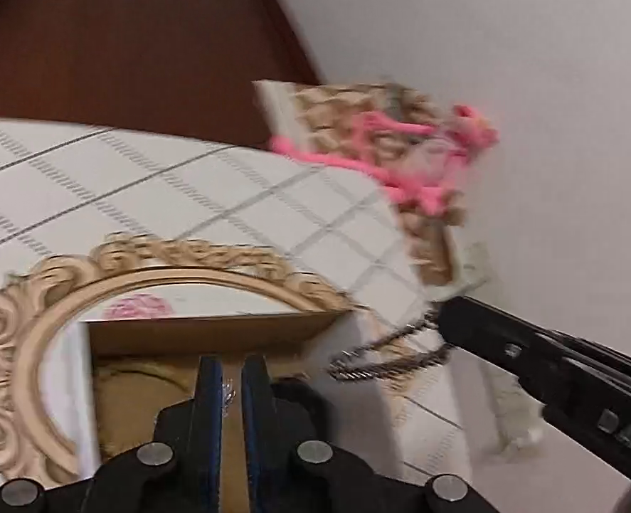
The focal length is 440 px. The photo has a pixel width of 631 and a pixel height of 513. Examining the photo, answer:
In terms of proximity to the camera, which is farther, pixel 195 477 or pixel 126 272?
pixel 126 272

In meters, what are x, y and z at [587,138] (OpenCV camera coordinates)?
(0.505, -0.204, 0.660)

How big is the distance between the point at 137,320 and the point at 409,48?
40.33 inches

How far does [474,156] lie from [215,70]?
0.790 metres

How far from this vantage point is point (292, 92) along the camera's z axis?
88.1cm

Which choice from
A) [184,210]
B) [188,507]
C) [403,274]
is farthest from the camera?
[403,274]

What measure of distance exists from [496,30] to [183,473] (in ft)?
3.213

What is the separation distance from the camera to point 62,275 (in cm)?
25.1

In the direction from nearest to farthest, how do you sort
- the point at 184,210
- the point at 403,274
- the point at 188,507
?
the point at 188,507, the point at 184,210, the point at 403,274

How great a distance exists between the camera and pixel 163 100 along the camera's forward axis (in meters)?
1.026

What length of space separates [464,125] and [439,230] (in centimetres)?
22.5

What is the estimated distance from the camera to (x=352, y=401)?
282mm

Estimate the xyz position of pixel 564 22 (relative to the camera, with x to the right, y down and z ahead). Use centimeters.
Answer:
(51.1, -43.6, 66.0)

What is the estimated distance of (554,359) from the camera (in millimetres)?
125

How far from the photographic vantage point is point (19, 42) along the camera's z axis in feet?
2.757

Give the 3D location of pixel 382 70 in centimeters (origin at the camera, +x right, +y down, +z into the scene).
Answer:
(19.4, -48.5, 108.1)

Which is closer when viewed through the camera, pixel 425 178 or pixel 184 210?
pixel 184 210

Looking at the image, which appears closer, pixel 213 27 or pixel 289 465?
pixel 289 465

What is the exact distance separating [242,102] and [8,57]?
665mm

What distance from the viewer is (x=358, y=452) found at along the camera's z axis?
273 mm

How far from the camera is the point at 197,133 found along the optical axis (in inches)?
40.91

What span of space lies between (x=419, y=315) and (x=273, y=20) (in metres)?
1.468

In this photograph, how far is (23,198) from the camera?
255 mm
